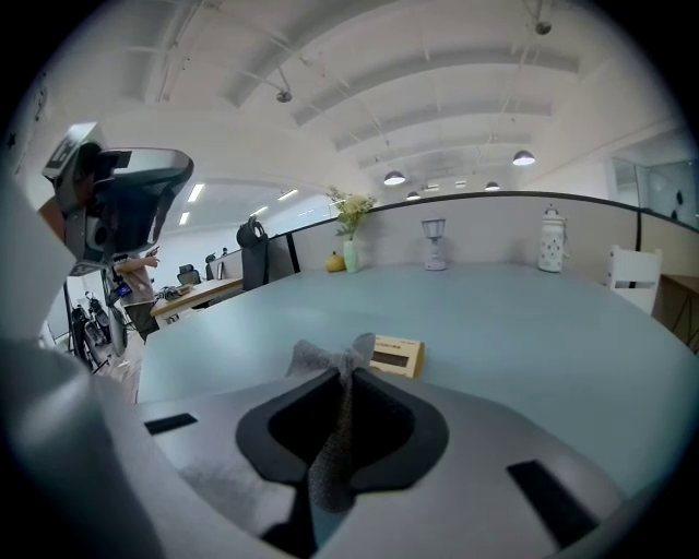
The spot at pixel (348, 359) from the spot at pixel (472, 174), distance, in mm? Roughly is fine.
6885 millimeters
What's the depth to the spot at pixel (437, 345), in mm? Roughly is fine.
About 187 millimeters.
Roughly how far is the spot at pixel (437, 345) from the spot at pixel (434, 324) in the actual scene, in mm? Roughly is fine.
I get 50 millimeters.
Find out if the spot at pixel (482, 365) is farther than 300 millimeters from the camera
No
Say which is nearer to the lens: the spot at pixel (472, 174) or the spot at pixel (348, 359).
Should be the spot at pixel (348, 359).
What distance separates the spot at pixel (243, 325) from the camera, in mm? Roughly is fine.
Close to 330 millimeters.
